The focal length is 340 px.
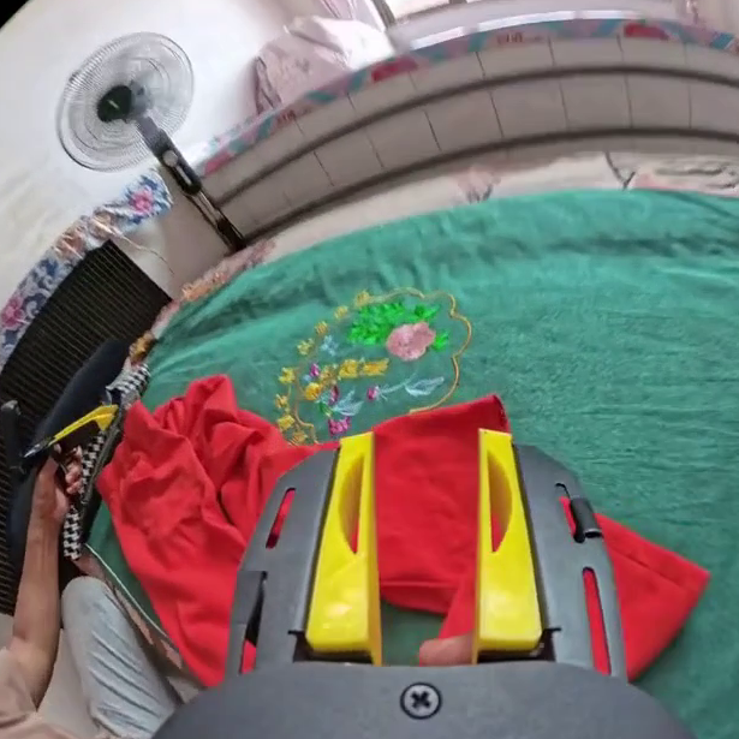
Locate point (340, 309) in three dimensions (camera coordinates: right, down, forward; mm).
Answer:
(-68, -140, 791)

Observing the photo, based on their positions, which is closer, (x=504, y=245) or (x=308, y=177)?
(x=504, y=245)

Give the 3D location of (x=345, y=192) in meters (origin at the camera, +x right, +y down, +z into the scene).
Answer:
(-0.174, -1.075, 1.970)

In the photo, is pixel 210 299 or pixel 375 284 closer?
pixel 375 284

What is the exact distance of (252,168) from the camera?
6.357 ft

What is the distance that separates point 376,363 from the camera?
1.996ft

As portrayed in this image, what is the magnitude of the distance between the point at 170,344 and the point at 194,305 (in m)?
0.191

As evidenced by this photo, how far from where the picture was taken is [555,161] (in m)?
0.845

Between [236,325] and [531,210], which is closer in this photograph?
[531,210]

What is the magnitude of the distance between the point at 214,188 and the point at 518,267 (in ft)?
7.350

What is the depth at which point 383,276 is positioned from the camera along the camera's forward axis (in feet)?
2.555

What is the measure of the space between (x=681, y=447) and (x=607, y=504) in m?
0.119

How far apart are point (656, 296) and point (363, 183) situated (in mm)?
1840

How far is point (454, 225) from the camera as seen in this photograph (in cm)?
76.6

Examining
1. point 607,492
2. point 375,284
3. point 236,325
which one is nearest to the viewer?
point 607,492

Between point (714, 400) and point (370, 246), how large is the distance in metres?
0.816

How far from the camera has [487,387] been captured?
45.6cm

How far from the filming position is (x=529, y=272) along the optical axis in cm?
57.0

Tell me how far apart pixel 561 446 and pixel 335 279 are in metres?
0.698

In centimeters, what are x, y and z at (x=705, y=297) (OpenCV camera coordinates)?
(51.4, -15.2, 36.2)

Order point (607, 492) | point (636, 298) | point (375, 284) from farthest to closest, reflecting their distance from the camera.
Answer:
point (375, 284) > point (636, 298) > point (607, 492)

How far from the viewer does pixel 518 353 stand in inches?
18.27

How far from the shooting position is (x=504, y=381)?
17.65 inches
